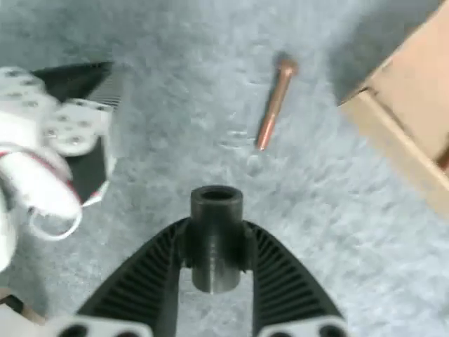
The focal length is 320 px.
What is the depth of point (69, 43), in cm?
26.0
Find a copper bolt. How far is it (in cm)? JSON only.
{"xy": [274, 104], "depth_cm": 24.9}
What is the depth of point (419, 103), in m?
0.25
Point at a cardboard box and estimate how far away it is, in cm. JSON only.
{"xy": [400, 133], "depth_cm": 21.0}
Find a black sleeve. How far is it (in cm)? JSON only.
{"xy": [217, 208], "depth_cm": 10.9}
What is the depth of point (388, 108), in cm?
25.4
